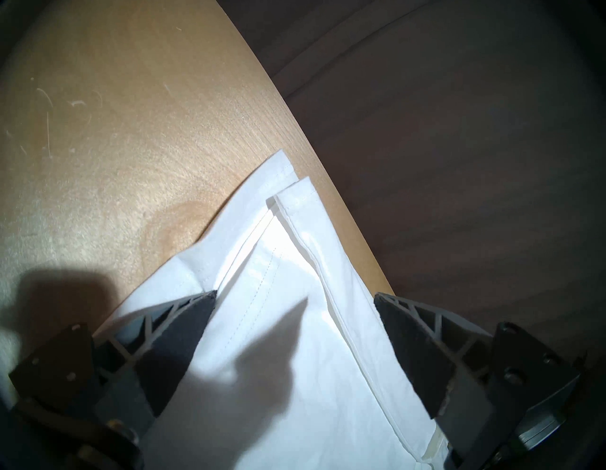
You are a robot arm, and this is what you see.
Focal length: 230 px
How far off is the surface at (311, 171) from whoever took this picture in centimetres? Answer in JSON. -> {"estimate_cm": 24.2}
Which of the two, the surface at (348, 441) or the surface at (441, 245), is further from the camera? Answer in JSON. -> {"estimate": "surface at (441, 245)"}
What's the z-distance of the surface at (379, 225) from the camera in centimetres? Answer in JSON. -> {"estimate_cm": 84.8}
